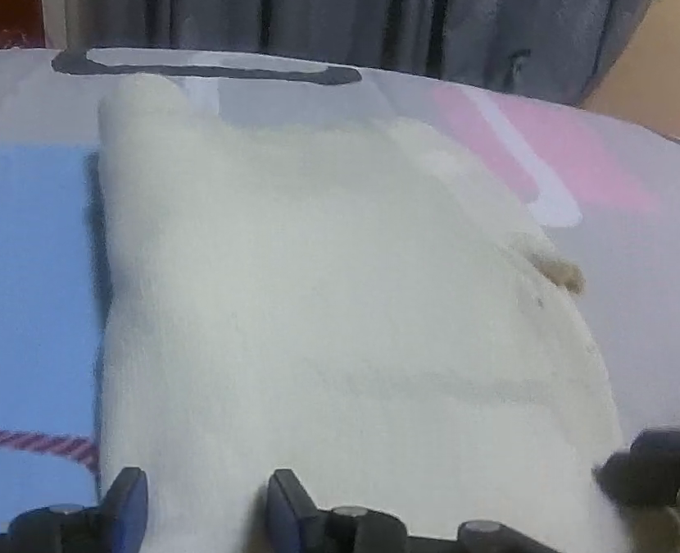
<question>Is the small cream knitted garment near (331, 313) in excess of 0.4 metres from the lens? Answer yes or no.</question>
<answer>no</answer>
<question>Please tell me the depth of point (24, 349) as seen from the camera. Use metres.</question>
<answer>0.199 metres</answer>
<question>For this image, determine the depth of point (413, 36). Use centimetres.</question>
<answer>128.1 centimetres</answer>
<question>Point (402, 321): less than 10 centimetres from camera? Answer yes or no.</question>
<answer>no</answer>
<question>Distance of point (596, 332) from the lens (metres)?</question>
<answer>0.265 metres</answer>
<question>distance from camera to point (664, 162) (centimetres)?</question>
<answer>47.4 centimetres</answer>
